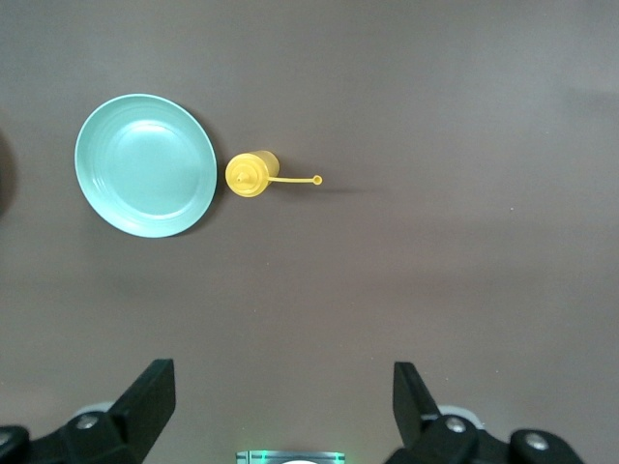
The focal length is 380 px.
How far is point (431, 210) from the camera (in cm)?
56.2
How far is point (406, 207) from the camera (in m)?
0.560
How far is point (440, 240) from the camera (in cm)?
57.3
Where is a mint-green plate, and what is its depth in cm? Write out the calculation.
Pixel: (145, 157)
Edge pixels: (93, 112), (199, 218)
Size in pixels = sqrt((199 - 93)^2 + (218 - 112)^2) = 150 px
Actual size ≈ 19.9 cm
Depth = focal length * actual size / size in pixels = 380 * 19.9 / 150 = 50.4 cm
